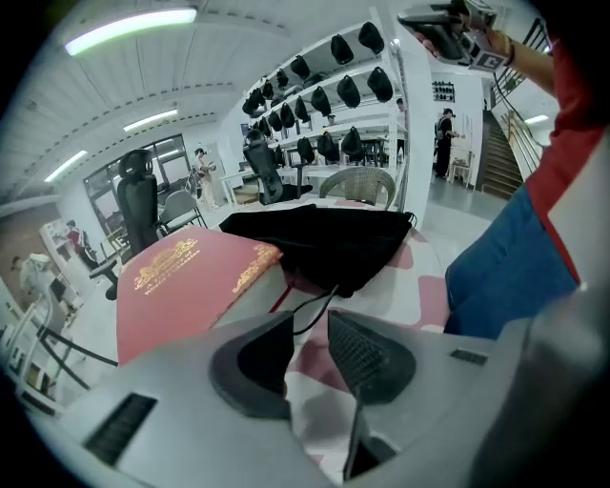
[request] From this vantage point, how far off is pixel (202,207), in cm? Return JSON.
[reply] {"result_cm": 378}
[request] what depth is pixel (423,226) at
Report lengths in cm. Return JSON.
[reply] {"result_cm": 141}
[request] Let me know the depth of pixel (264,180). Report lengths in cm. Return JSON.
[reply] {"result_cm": 140}
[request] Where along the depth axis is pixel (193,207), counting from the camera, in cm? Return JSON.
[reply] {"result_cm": 146}
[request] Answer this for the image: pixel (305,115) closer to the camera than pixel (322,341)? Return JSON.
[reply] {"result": false}
